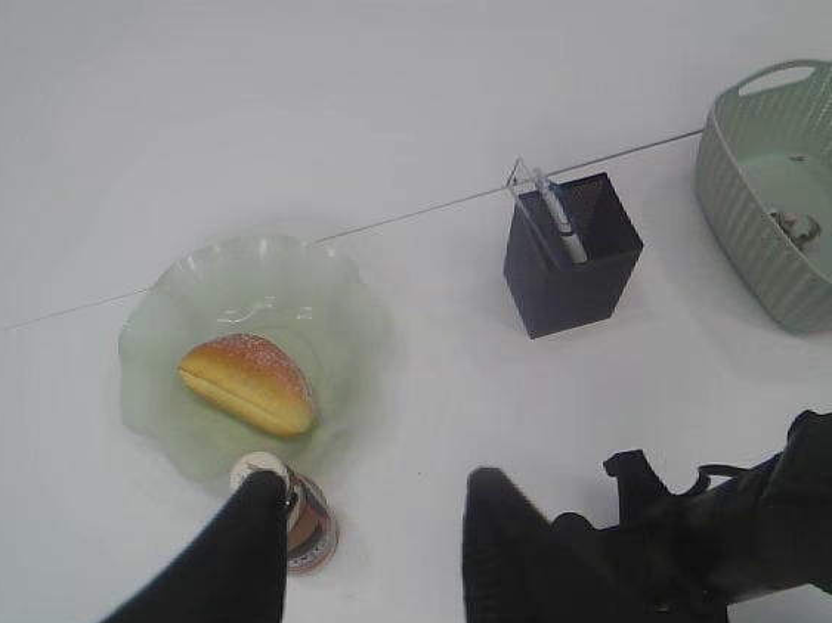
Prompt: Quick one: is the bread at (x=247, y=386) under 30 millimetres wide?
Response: No

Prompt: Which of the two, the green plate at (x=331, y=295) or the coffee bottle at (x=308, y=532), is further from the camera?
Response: The green plate

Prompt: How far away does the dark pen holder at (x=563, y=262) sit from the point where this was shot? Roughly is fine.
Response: 54 centimetres

